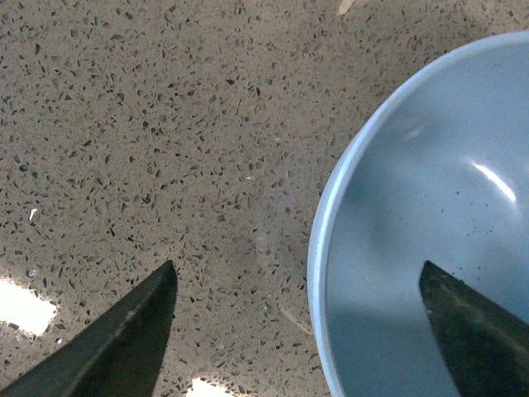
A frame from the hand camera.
Q1. How far ahead of the fingertips is the blue bowl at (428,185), measured along the gripper's pointing direction?
A1. 4.4 cm or so.

Q2. With depth held fixed, what translation aligns the gripper with the blue bowl?
A2. Approximately 5.9 cm right and 0.8 cm up.

